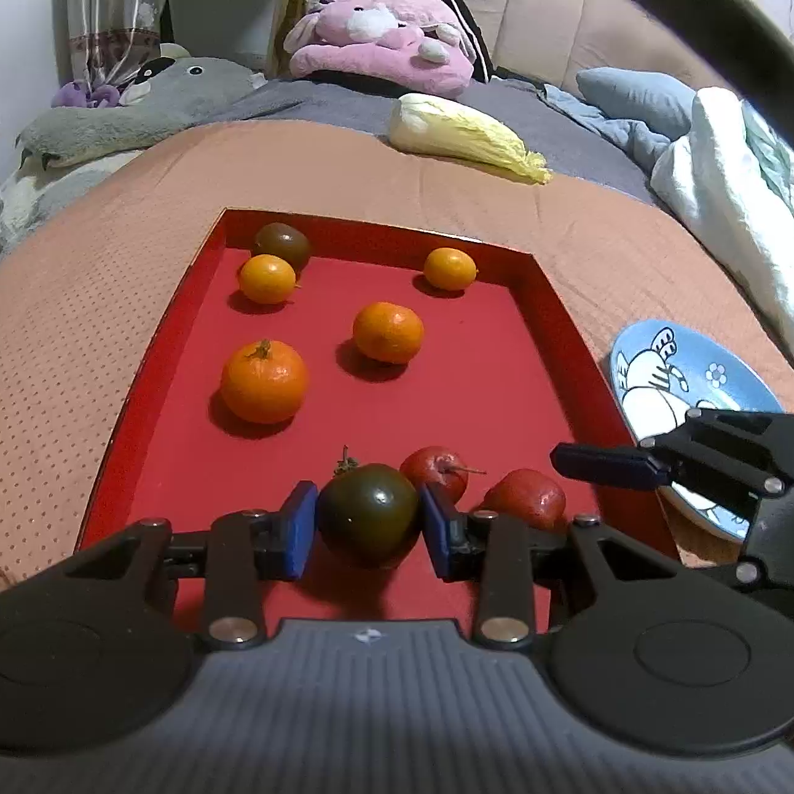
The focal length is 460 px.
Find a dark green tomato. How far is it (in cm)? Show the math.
Position in the image: (369, 513)
Edges: (356, 564), (382, 464)
Apparent size = √((382 − 356)² + (564 − 464)²) = 103 px
Physical size ≈ 3.4 cm
Distance from the camera = focal length × physical size ÷ apparent size = 460 × 3.4 ÷ 103 = 15.2 cm
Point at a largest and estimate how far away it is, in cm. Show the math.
Position in the image: (263, 381)
Edges: (222, 373), (307, 391)
Apparent size = √((307 − 222)² + (391 − 373)²) = 87 px
Physical size ≈ 4.0 cm
Distance from the camera = focal length × physical size ÷ apparent size = 460 × 4.0 ÷ 87 = 21.1 cm
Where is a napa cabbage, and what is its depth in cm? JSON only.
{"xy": [468, 139], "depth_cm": 51.1}
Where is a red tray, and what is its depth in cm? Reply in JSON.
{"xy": [555, 320], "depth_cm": 29.6}
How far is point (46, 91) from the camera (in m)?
0.938
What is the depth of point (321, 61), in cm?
74.1
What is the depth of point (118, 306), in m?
0.259
